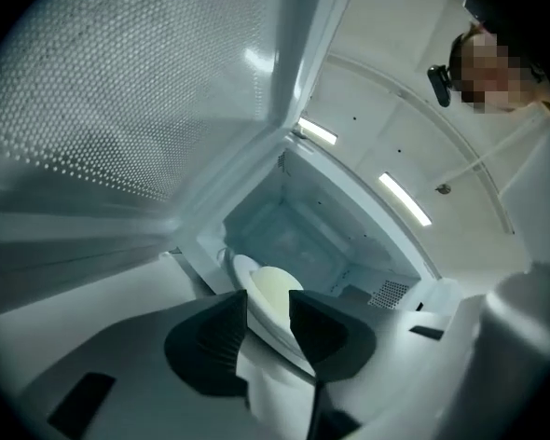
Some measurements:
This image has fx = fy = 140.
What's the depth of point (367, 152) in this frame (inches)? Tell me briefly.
The distance from the camera to point (367, 152) is 104.1 in.

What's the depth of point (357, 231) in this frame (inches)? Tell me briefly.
The distance from the camera to point (357, 231) is 10.4 in.

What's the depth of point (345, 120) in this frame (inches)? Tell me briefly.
The distance from the camera to point (345, 120) is 96.1 in.

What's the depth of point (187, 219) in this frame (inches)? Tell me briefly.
The distance from the camera to point (187, 219) is 5.2 in.

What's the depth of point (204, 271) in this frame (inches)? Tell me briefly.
The distance from the camera to point (204, 271) is 6.1 in.

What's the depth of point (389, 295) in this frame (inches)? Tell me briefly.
The distance from the camera to point (389, 295) is 7.1 in.

